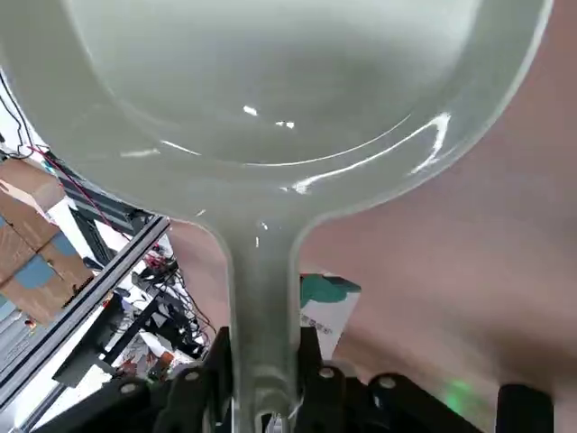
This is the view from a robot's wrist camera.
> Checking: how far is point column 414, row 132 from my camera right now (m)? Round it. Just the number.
0.16
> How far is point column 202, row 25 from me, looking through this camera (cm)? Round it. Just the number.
17
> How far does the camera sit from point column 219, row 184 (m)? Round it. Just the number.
0.16
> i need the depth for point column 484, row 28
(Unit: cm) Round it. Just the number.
15
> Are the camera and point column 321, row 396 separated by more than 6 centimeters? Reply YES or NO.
YES.
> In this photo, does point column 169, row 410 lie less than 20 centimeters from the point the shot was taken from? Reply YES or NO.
YES.
